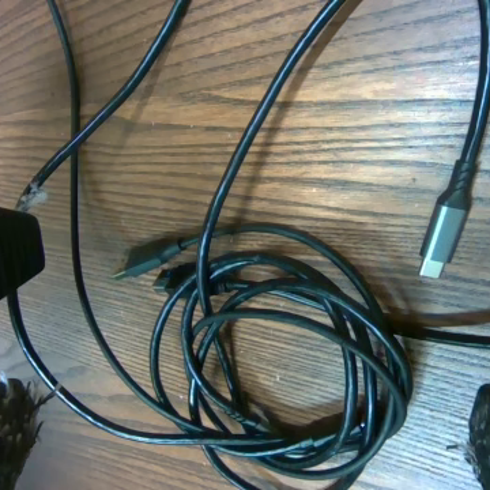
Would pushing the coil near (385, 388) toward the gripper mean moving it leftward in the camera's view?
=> Yes.
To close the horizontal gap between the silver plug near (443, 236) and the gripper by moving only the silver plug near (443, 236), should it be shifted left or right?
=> Left.
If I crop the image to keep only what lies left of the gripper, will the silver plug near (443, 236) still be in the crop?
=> No.
